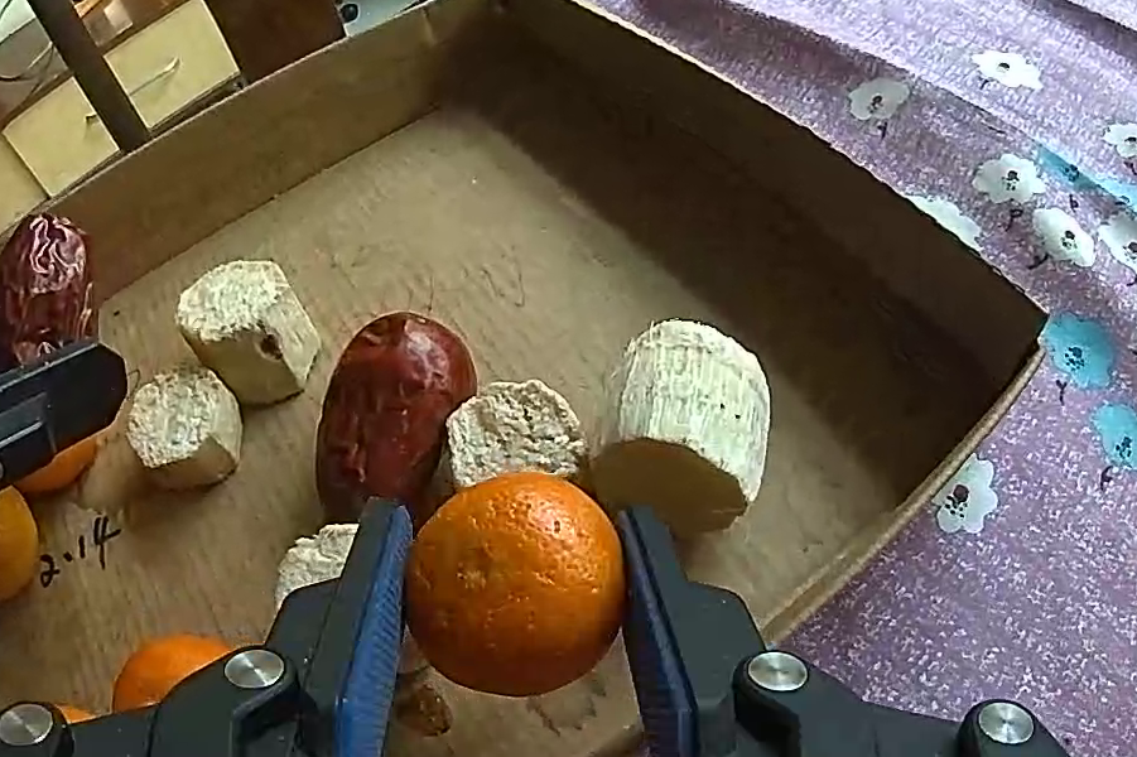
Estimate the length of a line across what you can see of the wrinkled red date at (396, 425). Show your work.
Actual size: about 2.7 cm
Edges: (324, 398), (441, 443)
Size in the image = sqrt((441 - 324)^2 + (443 - 398)^2) = 125 px
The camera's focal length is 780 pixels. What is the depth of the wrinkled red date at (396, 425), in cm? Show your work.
Distance = focal length * actual size / size in the image = 780 * 2.7 / 125 = 16.8 cm
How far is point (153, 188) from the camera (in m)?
0.225
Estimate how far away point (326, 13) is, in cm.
73.8
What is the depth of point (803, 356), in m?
0.174
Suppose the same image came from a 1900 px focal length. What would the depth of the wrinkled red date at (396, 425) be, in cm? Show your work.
Distance = focal length * actual size / size in the image = 1900 * 2.7 / 125 = 41.0 cm
